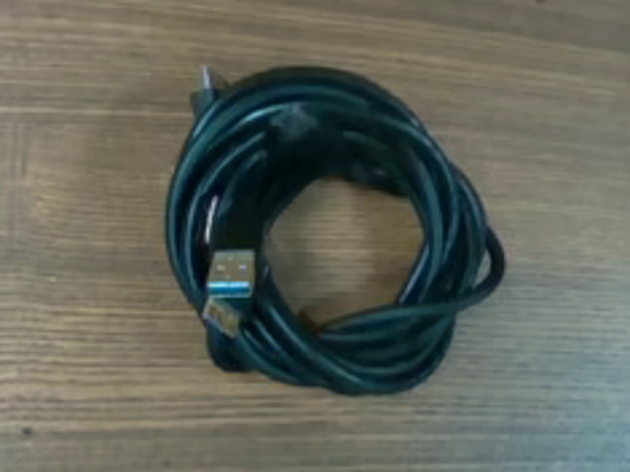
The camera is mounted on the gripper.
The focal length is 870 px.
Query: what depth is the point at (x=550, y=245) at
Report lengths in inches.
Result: 13.7 in
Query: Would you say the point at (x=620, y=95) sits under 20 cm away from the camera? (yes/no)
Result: no
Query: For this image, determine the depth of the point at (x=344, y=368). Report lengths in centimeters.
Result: 28.6 cm
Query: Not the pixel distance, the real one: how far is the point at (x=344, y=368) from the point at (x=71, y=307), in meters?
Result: 0.094 m
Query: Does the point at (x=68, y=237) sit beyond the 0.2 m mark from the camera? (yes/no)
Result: yes
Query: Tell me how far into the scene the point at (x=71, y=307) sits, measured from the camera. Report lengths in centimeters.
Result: 29.1 cm
